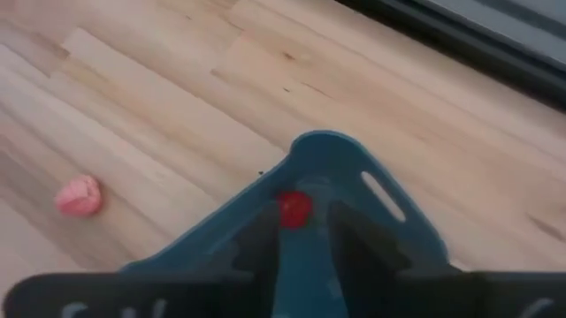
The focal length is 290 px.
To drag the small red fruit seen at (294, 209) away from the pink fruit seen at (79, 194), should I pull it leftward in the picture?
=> no
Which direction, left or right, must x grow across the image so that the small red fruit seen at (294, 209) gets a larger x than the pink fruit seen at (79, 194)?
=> right
